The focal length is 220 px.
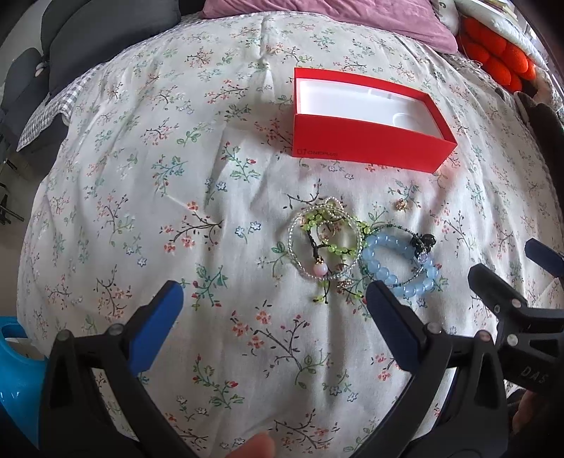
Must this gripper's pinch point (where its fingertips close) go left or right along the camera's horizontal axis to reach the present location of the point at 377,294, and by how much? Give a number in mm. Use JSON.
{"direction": "right", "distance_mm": 53}

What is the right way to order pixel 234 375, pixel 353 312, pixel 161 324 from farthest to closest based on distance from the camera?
pixel 353 312 → pixel 234 375 → pixel 161 324

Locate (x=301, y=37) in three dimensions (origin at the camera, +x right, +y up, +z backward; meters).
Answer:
(0.052, 0.336, -0.287)

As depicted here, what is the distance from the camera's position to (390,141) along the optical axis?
17.5cm

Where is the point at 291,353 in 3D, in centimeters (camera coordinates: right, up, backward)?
(1.4, -9.8, -13.8)

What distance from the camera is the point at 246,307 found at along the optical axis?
0.508ft

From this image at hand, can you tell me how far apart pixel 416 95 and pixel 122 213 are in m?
0.374

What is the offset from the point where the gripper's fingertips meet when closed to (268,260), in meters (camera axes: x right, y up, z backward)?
(-0.003, 0.004, -0.042)

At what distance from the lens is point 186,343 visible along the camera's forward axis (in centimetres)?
14.1

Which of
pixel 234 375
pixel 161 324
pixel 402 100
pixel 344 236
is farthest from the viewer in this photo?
pixel 402 100

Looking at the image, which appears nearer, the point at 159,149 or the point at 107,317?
the point at 107,317

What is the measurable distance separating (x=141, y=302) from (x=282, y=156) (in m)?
0.194

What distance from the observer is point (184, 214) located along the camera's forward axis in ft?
0.610

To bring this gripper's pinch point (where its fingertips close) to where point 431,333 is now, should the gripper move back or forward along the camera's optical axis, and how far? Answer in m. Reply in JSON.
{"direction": "back", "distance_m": 0.074}

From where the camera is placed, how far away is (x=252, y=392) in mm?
125

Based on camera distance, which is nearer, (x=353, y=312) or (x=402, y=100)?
(x=353, y=312)

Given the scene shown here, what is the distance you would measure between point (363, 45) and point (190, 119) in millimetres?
352

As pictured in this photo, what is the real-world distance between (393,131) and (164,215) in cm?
22.5

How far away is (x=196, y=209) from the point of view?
188 mm

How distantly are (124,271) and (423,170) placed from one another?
13.12 inches

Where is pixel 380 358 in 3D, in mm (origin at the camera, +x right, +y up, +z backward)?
(86, -109, -132)

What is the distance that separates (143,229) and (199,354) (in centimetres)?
12.4

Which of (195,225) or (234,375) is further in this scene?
(195,225)

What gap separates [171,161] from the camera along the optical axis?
0.692 feet

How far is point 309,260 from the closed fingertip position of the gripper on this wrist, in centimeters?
5.2

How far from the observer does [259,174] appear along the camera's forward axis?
0.203 m

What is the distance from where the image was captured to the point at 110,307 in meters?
0.149
